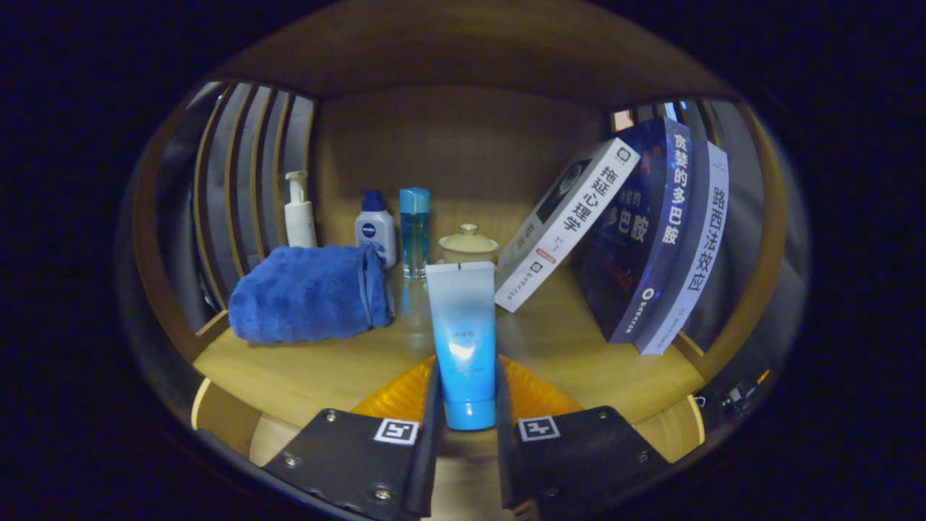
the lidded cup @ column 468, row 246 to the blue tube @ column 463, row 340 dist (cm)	19.9
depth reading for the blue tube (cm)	11.9
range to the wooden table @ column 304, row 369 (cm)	15.1
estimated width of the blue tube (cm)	3.2
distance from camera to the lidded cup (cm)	30.3
